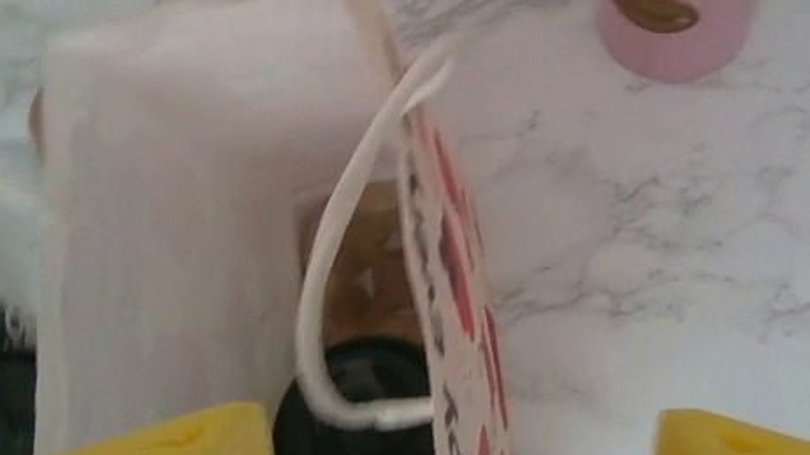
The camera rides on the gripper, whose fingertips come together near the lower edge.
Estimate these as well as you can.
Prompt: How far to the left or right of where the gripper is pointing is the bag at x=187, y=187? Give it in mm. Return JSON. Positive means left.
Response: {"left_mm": 124}

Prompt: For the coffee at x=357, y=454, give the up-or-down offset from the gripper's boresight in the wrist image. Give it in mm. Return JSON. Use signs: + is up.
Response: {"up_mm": -155}

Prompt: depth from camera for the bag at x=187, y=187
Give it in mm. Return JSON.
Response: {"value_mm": 307}

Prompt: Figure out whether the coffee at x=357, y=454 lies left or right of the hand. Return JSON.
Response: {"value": "left"}

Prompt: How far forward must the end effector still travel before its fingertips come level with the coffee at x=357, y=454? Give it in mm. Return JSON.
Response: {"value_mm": 143}

